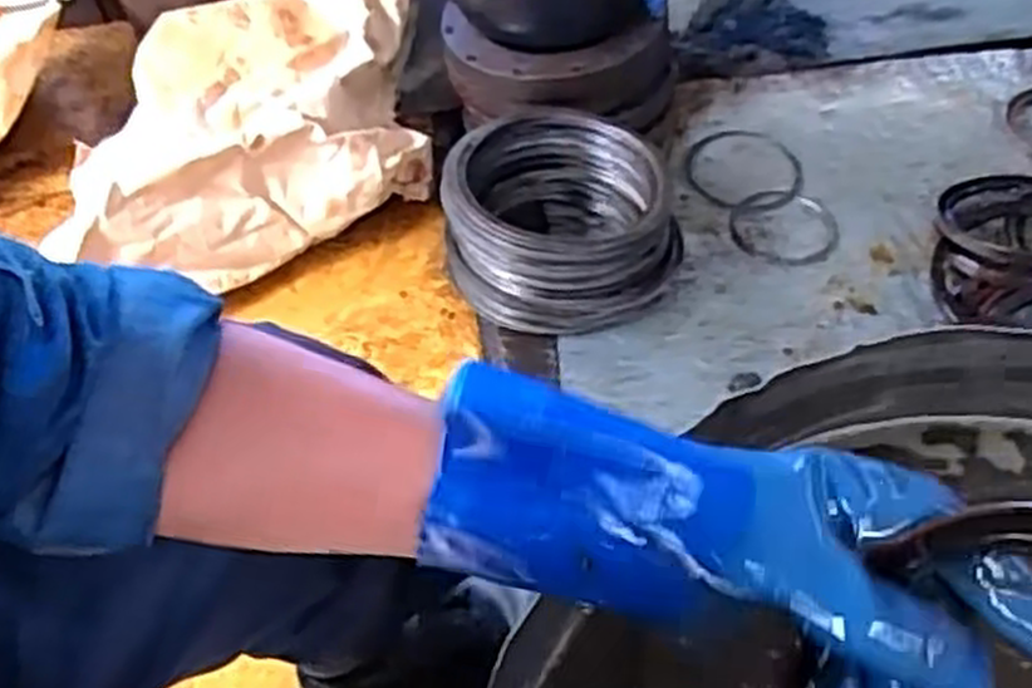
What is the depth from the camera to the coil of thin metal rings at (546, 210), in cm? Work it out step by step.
Edges: (444, 225), (678, 225)
Actual size across the view ≈ 24.3 cm
Size in pixels = 678 − 444 = 234 px
Focal length ≈ 1000 px
Distance from the camera = focal length × actual size ÷ size in pixels = 1000 × 24.3 ÷ 234 = 103.8 cm
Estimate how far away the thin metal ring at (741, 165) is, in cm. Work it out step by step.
Edges: (680, 171), (803, 171)
Actual size across the view ≈ 14.4 cm
Size in pixels = 803 − 680 = 123 px
Distance from the camera = focal length × actual size ÷ size in pixels = 1000 × 14.4 ÷ 123 = 117.1 cm
